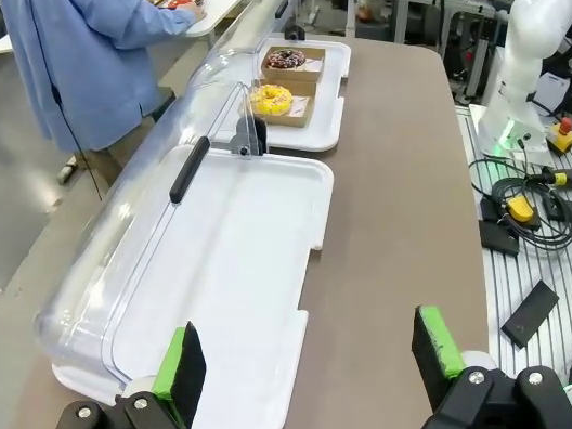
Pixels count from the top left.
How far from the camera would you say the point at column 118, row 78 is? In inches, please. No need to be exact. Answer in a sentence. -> Looking through the camera, the point at column 118, row 78 is about 31 in away.
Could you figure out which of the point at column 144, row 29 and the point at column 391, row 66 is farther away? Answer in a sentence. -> In this photo, of the point at column 144, row 29 and the point at column 391, row 66, the more distant one is the point at column 391, row 66.
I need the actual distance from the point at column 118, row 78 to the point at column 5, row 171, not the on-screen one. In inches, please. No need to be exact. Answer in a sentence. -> The segment joining the point at column 118, row 78 and the point at column 5, row 171 has a length of 74 in.
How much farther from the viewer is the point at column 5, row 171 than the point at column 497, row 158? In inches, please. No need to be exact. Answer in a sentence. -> Behind the point at column 497, row 158, at a greater camera distance, sits the point at column 5, row 171, by 44 in.
